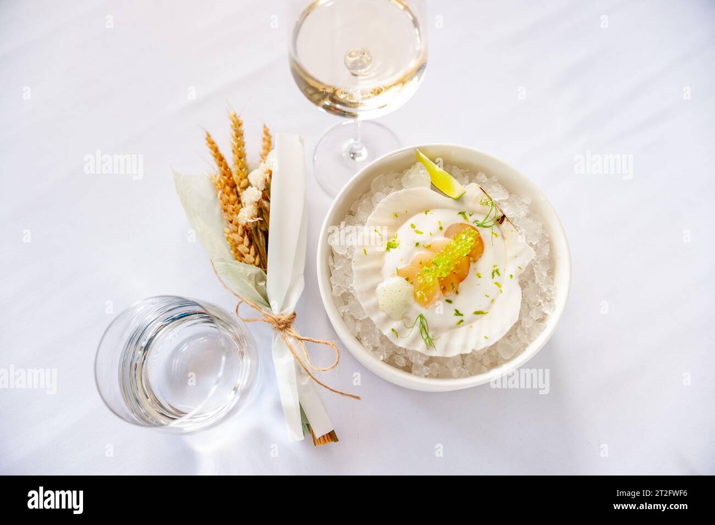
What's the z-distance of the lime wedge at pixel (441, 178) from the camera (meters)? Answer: roughly 0.383 m
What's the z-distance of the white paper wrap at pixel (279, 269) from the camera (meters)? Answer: roughly 0.402 m
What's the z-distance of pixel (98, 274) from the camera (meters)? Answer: roughly 0.444 m
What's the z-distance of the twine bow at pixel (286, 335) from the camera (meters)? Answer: roughly 0.403 m
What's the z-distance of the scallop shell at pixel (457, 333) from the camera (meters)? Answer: roughly 0.376 m
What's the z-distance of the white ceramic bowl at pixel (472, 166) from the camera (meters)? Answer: roughly 0.400 m
